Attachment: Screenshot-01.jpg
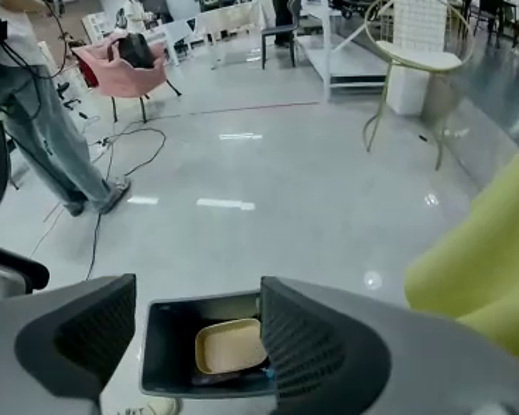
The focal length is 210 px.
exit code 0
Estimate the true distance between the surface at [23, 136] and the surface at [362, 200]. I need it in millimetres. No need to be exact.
1589 mm

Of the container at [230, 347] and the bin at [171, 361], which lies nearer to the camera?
the bin

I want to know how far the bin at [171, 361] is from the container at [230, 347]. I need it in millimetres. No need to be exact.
158 mm

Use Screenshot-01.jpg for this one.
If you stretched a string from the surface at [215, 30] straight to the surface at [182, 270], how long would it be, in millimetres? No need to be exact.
2781 mm

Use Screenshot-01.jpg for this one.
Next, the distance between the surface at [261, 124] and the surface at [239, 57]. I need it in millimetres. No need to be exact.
2213 mm

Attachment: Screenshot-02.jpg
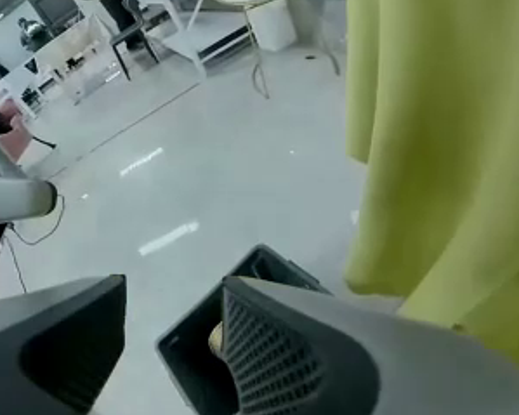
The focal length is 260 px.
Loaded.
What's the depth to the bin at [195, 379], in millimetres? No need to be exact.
440 mm

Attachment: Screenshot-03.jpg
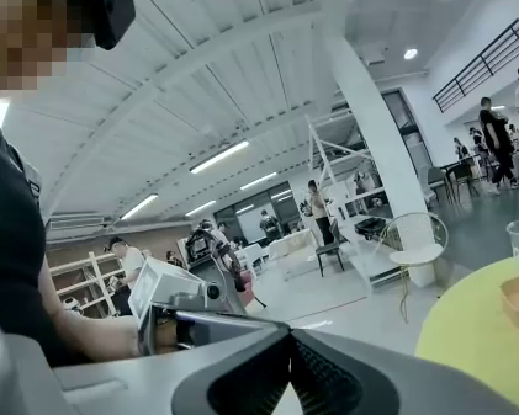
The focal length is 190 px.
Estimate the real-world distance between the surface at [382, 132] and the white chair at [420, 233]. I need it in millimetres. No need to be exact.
987 mm

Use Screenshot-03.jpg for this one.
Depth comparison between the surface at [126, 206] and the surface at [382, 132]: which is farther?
the surface at [126, 206]

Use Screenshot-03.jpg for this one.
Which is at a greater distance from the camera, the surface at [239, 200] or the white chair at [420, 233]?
the surface at [239, 200]

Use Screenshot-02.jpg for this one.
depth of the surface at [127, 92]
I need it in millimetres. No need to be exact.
1959 mm

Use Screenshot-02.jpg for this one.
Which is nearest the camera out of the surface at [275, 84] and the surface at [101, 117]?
the surface at [275, 84]

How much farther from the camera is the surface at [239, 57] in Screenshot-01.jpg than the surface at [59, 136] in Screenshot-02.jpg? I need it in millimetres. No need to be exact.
871 mm

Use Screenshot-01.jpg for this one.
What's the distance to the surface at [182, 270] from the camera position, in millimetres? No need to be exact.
755 mm

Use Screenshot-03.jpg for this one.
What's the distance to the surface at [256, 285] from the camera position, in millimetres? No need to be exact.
3674 mm

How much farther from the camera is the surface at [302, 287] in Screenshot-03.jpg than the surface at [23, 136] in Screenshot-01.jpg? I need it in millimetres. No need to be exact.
2042 mm

